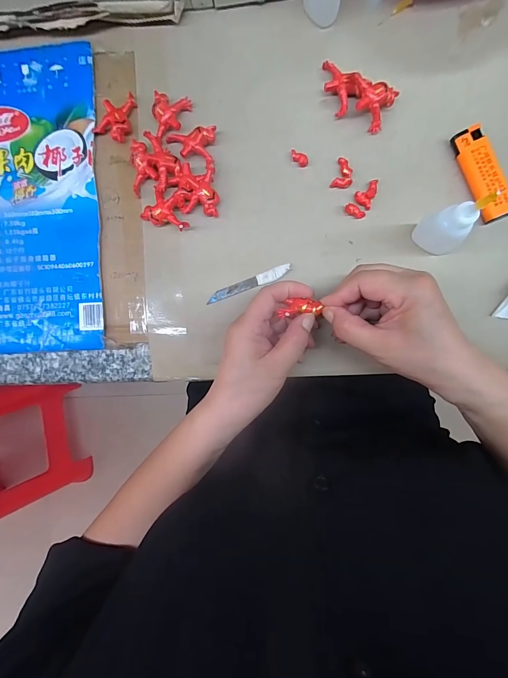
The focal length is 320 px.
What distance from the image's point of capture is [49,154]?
31.4 centimetres

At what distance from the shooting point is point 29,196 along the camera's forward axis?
1.037 feet

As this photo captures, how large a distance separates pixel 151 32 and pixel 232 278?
0.806 feet

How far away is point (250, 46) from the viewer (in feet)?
1.00

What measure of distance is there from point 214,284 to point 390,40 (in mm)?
272

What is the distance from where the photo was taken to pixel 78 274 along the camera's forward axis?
1.021 feet

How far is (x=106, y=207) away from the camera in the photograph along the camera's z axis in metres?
0.31

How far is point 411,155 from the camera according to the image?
0.29 meters

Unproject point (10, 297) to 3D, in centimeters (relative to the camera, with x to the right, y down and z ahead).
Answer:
(-24.0, -4.1, 31.8)

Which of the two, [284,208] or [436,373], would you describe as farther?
[284,208]

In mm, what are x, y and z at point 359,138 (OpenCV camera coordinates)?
(96, -182, 293)

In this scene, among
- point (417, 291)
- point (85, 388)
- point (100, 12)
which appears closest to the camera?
point (417, 291)

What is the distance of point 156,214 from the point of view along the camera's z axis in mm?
293

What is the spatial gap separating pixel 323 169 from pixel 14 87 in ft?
1.02

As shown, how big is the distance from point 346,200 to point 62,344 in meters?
0.30

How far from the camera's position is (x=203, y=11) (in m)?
0.30

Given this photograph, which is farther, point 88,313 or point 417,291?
point 88,313

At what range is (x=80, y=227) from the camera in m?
0.31

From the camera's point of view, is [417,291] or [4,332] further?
[4,332]

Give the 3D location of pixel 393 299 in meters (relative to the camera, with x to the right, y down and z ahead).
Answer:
(0.095, -0.027, 0.220)

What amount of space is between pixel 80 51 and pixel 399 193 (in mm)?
330

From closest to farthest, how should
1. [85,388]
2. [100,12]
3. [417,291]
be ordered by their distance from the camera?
[417,291], [100,12], [85,388]

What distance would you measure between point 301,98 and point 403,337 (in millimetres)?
241
